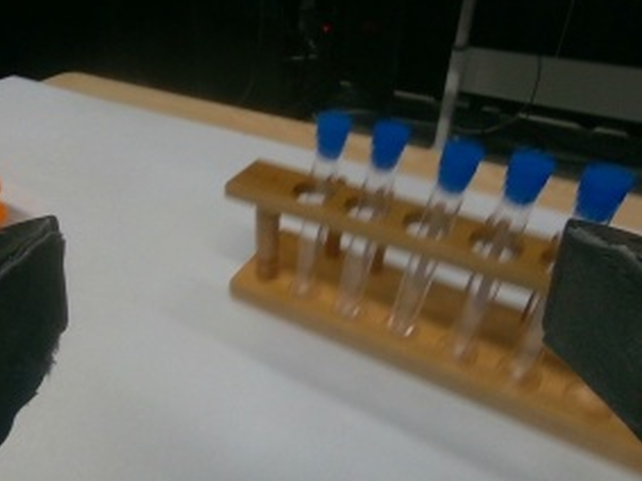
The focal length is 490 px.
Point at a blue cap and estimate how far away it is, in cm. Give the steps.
Location: (531, 164)
Opposite edges: (519, 204), (537, 150)
Span in the image = sqrt((537 - 519)^2 + (204 - 150)^2) = 57 px
Physical span: about 2.4 cm
Distance from the camera = focal length * physical span / span in the image = 490 * 2.4 / 57 = 20.6 cm
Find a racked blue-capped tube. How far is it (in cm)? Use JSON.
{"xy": [463, 155], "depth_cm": 20.6}
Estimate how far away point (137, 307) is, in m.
0.312
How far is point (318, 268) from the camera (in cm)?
28.7
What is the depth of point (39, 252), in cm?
7.6
